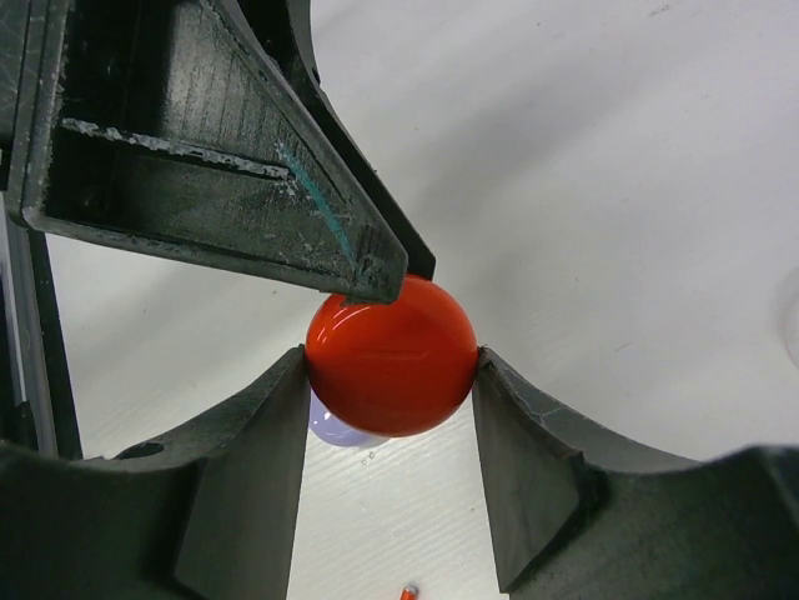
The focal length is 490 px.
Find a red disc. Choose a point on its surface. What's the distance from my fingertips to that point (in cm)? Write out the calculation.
Where the fingertips would meet: pixel (393, 356), depth ≈ 14.9 cm
Red disc: pixel (392, 368), depth ≈ 13.0 cm
Ahead = object depth − fingertip depth = 13.0 − 14.9 = -1.9 cm
Right of the fingertips ≈ 0.0 cm
Down from the fingertips ≈ 0.1 cm
Straight-line distance = √(ahead² + right² + down²) = √((-1.9)² + 0.0² + 0.1²) = 1.9 cm
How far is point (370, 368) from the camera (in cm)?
13.0
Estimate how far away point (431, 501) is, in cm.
23.4
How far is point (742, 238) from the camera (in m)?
0.216
